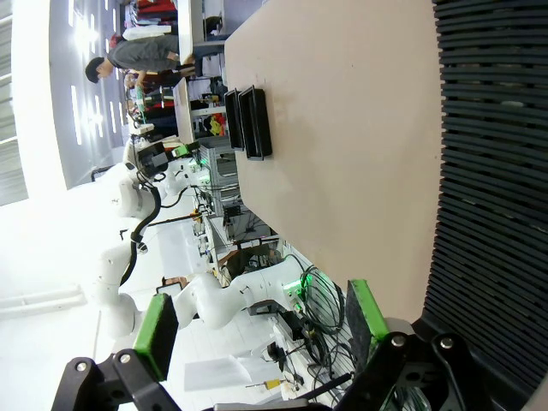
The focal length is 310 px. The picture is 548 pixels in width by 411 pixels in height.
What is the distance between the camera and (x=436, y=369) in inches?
3.45

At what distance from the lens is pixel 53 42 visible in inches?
117.66

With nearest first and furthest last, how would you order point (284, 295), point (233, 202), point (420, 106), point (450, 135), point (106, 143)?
point (450, 135) → point (420, 106) → point (284, 295) → point (233, 202) → point (106, 143)

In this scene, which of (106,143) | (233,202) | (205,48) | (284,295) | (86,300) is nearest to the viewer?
(284,295)

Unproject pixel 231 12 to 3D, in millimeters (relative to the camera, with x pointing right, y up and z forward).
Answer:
(-530, 2463, 3239)

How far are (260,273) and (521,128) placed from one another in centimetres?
95.6

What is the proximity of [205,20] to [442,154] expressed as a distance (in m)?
4.194

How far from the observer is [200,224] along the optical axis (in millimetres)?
2839

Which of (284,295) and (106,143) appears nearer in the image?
(284,295)

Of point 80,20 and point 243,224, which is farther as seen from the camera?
point 80,20

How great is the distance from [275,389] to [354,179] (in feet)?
4.991

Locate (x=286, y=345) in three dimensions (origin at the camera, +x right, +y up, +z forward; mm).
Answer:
(51, -578, 1278)

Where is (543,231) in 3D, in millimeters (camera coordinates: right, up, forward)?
(215, -15, 182)

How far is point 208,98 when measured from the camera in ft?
10.323

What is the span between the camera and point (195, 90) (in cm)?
436.1

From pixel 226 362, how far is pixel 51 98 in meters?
3.865

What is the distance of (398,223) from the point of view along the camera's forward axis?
1.276ft

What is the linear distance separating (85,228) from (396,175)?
424.2 cm

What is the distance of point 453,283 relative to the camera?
286mm

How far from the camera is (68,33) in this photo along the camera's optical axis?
3440 mm

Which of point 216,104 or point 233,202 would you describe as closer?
point 233,202

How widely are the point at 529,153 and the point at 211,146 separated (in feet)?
8.287

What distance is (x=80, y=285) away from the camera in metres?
3.752
